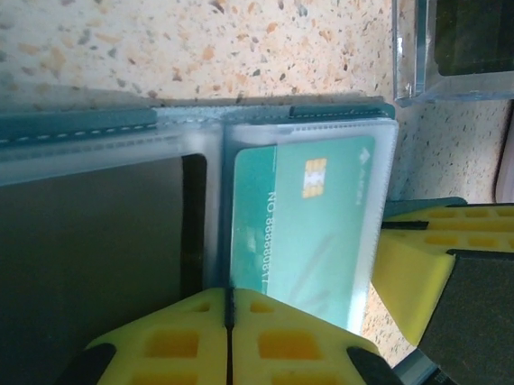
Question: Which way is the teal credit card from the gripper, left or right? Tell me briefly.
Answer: I'm going with right.

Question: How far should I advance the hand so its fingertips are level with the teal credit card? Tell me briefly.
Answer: It's 1.7 cm.

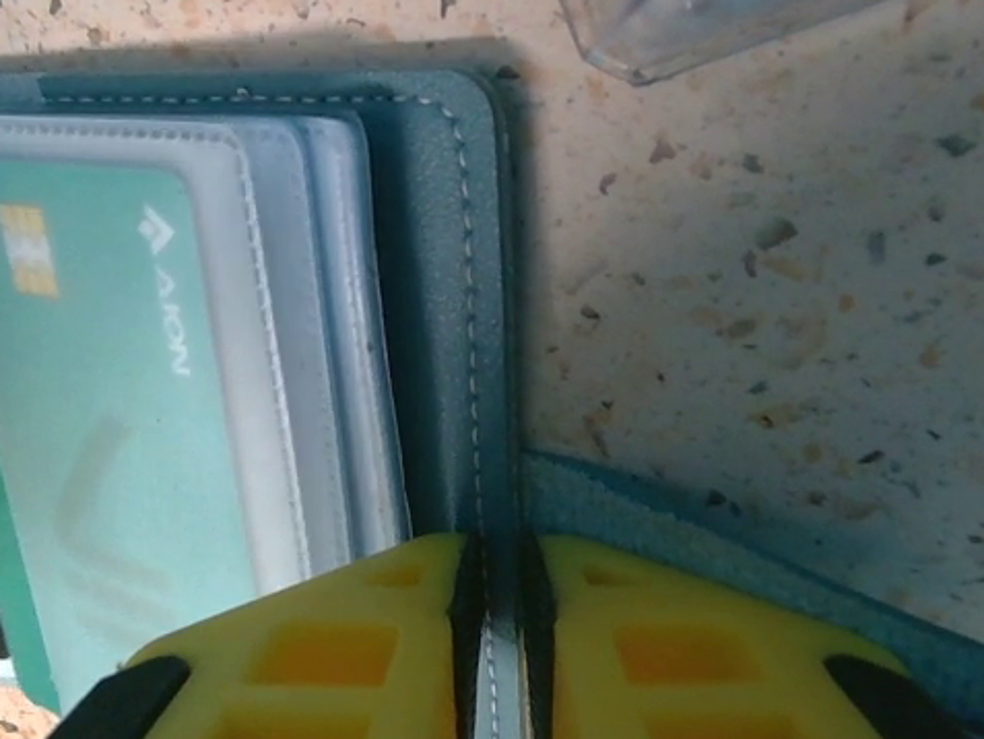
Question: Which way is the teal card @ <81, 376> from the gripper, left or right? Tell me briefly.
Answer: I'm going with left.

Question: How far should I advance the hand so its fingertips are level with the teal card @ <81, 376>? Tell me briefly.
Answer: It's 1.0 cm.

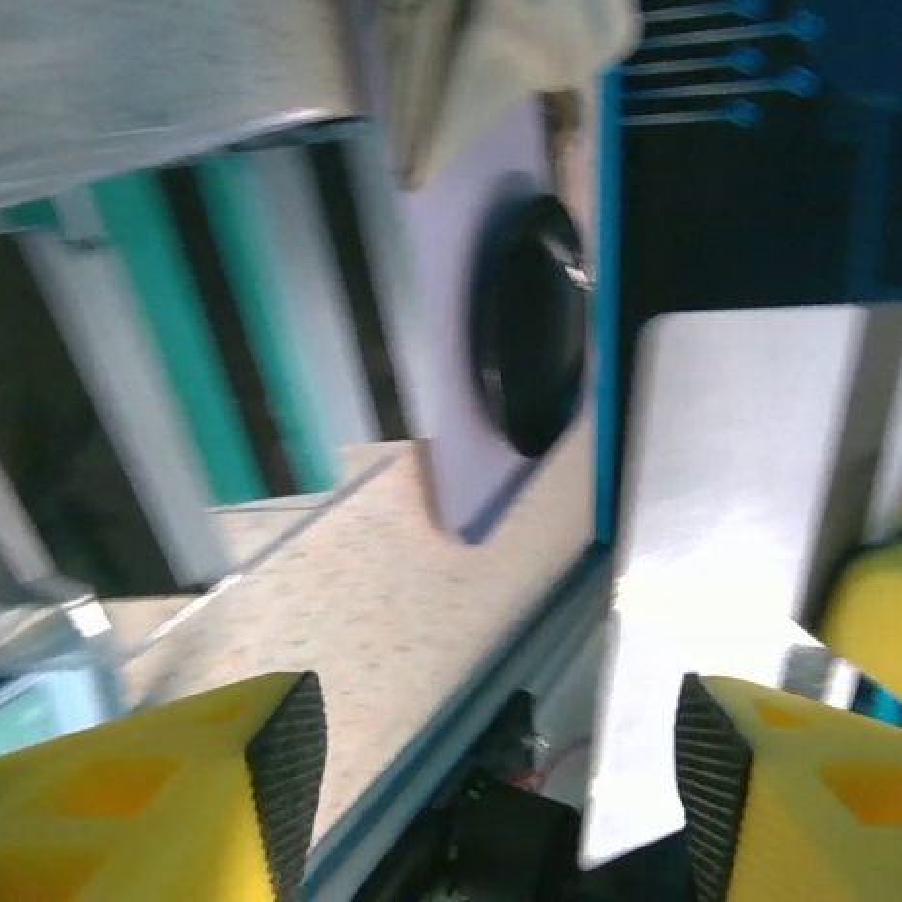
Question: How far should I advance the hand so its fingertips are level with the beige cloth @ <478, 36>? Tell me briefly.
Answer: It's 25.1 cm.

